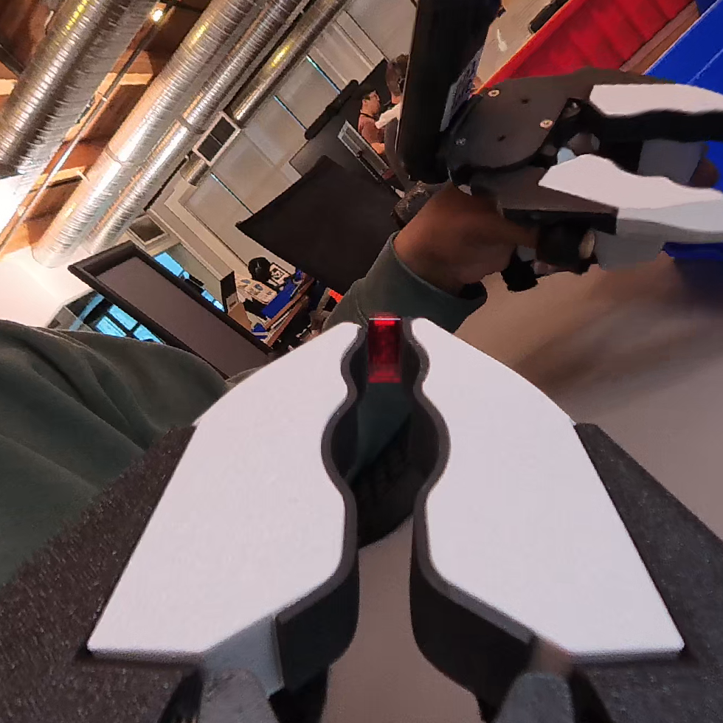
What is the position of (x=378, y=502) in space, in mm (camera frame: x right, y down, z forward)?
(13, 100, 420)

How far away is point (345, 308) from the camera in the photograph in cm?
41.8

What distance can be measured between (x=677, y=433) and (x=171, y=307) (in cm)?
77.7

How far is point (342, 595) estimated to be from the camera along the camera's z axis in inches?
2.78

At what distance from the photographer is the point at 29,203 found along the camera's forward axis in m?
4.849

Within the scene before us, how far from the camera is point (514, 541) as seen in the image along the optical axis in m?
0.075

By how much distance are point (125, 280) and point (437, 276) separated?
62.4 cm

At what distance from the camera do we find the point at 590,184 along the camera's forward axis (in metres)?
0.265

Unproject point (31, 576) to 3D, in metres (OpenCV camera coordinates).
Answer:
(-0.039, 0.026, 0.073)

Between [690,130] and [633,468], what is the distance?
0.259 m

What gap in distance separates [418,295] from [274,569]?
31.5cm

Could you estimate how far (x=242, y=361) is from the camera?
92.8 cm

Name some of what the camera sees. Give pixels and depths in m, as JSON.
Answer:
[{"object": "small translucent red brick", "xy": [382, 350], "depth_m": 0.136}]

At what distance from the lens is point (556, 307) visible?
19.36 inches

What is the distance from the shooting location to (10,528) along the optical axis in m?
0.304
